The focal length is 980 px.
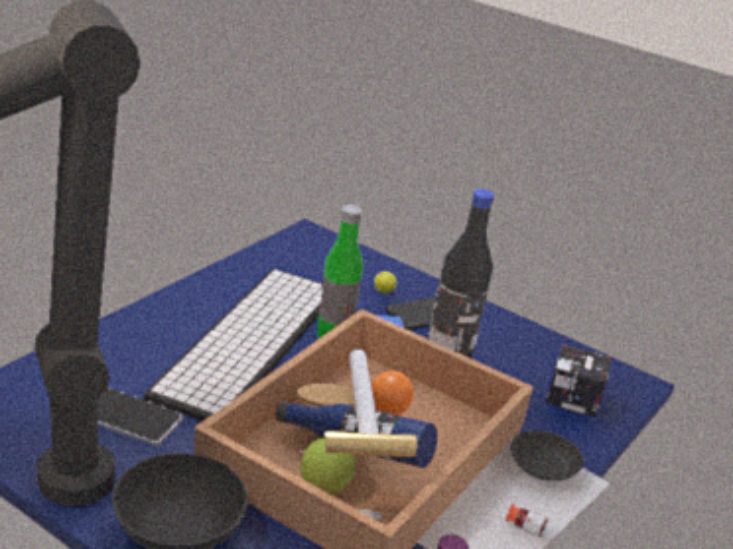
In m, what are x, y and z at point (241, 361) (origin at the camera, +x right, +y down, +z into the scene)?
(-0.192, 0.134, 1.499)

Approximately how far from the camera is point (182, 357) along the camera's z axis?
149.2 cm

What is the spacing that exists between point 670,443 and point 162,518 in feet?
5.474

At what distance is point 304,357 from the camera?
56.14 inches

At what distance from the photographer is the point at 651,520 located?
2247 millimetres

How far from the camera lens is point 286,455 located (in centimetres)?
134.0

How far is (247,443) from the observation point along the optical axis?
4.430ft

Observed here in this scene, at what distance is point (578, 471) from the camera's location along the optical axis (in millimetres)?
1361

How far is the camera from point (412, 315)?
1697 millimetres

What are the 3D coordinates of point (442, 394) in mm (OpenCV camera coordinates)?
(117, 186, 1514)

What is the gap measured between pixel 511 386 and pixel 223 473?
1.491 ft

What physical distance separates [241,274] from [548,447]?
64.2 cm

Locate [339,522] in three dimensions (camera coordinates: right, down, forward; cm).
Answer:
(-3.2, 30.0, 116.9)

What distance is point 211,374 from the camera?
1463 millimetres

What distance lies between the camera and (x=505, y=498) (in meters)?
1.328
